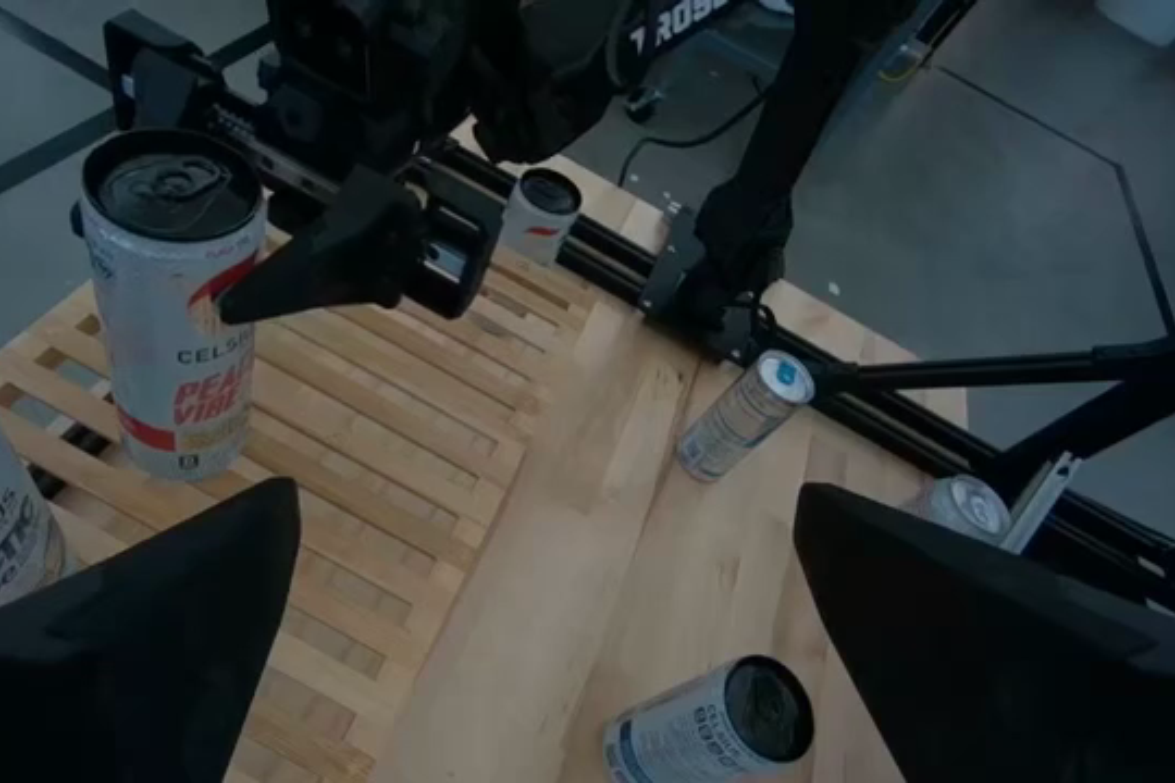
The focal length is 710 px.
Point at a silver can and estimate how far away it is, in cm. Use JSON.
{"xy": [771, 390], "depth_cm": 56.3}
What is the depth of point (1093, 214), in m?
3.619
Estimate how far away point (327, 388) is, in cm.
38.5
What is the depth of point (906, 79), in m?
3.876
